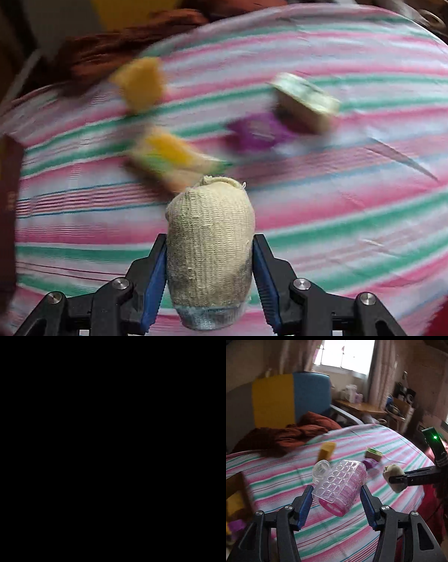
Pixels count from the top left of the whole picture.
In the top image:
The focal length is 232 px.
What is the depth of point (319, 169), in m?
0.204
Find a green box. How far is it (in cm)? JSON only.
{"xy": [305, 102], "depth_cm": 20.7}
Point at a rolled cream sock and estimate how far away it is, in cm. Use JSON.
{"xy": [210, 247], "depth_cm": 9.0}
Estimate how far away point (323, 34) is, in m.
0.288
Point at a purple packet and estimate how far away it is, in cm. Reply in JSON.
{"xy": [257, 134], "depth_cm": 20.5}
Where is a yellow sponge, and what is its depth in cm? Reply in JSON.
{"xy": [141, 85], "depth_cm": 25.0}
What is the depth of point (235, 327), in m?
0.160
